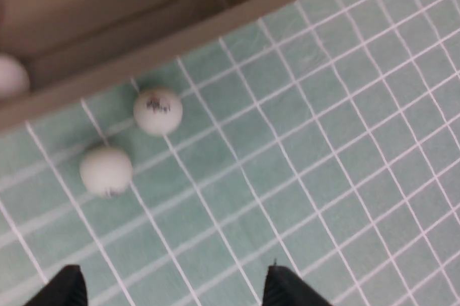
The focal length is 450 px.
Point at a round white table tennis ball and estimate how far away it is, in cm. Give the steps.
Location: (157, 105)
Edge pixels: (134, 112), (182, 112)
Apparent span = 182 − 134 = 48 px
Physical span ≈ 3.8 cm
Depth = focal length × physical span / apparent span = 450 × 3.8 / 48 = 35.6 cm
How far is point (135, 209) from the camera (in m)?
0.377
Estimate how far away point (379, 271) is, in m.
0.435
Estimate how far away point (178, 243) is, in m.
0.383
